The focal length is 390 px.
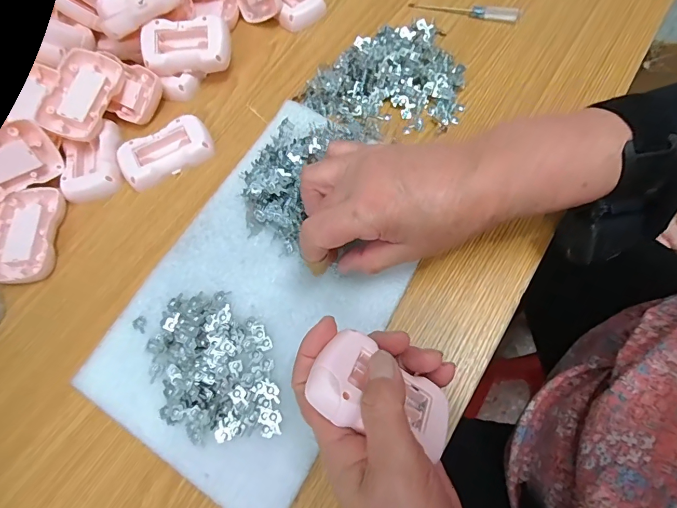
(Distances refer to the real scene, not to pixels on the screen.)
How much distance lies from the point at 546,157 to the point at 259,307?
0.729ft

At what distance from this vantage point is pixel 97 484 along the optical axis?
26.8 cm

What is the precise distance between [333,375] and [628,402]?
0.675ft

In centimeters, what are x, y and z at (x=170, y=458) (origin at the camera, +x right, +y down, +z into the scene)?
(-11.5, 14.0, 26.3)

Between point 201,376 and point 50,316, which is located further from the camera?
point 50,316

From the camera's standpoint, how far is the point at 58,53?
39.6 cm

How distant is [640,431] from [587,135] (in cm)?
18.8

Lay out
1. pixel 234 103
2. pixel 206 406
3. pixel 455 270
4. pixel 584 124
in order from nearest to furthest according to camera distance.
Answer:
1. pixel 584 124
2. pixel 206 406
3. pixel 455 270
4. pixel 234 103

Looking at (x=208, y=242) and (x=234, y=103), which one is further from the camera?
(x=234, y=103)

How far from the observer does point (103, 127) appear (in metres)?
0.380

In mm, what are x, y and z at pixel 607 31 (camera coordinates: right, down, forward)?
(285, -235, 408)

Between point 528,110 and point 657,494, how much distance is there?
1.039ft

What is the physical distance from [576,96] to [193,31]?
387 millimetres

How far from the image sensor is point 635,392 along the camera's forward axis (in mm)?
257

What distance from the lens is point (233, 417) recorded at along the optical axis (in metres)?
0.268

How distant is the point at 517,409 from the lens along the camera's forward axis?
94.8 centimetres

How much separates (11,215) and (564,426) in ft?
1.677

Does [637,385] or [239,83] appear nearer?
[637,385]

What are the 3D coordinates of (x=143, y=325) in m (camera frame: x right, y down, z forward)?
(-0.154, 0.057, 0.303)

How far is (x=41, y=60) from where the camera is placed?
387 mm

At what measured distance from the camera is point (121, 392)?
0.932 feet

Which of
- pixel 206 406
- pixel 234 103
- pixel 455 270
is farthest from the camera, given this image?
pixel 234 103

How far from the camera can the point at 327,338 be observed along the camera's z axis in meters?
0.234
